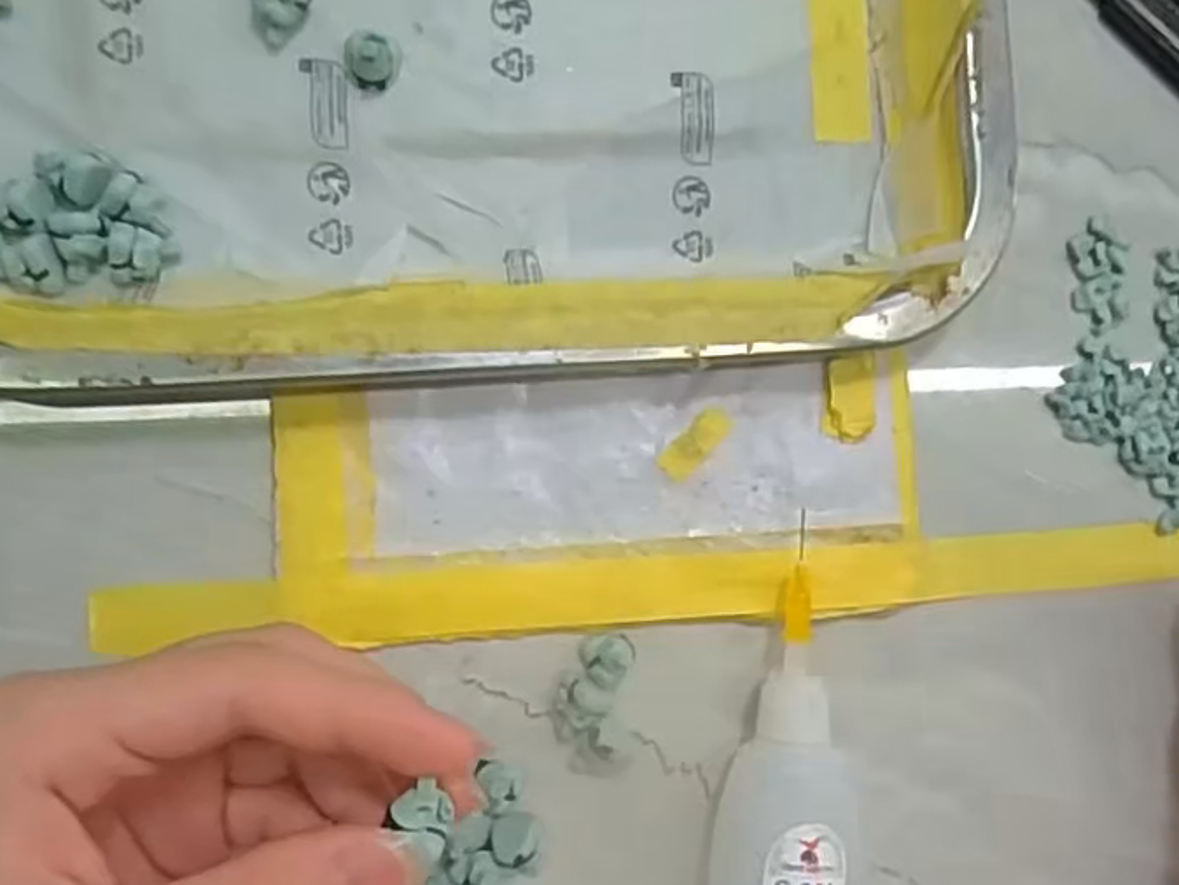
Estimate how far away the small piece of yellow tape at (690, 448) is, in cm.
24.3
